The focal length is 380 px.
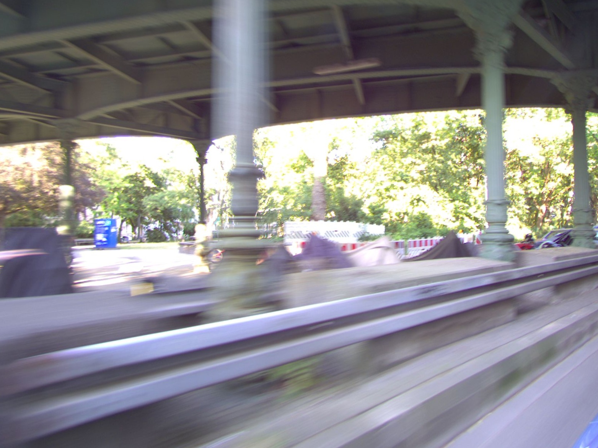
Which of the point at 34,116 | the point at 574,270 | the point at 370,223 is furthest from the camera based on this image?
the point at 370,223

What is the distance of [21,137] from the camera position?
53.3 feet

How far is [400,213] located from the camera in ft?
77.7

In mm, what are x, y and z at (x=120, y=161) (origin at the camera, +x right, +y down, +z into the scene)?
(-22838, -7684, 49455)

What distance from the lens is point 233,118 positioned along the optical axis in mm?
2620

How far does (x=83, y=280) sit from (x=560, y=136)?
81.3 feet

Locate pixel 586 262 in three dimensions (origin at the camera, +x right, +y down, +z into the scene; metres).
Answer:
(4.64, 0.60, 6.00)

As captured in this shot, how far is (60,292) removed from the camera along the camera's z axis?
972 cm

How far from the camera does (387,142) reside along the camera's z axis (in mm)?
29656

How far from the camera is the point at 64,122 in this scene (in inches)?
446

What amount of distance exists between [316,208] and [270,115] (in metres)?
17.0

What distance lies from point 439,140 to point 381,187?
17.7 ft

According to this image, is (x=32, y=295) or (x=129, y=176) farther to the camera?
(x=129, y=176)

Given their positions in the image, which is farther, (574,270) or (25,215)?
(25,215)

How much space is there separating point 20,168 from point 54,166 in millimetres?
4745

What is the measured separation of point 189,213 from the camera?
59.8 m

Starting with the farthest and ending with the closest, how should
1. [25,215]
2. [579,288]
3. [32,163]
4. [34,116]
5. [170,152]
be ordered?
[170,152] > [25,215] > [32,163] > [34,116] > [579,288]

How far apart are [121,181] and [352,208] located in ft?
110

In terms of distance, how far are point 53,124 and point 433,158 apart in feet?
82.5

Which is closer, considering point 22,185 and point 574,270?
point 574,270

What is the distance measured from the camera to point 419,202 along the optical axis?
78.7ft

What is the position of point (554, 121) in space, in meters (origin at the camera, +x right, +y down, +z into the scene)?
(15.89, -6.13, 23.06)

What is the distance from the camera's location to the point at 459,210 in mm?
26189
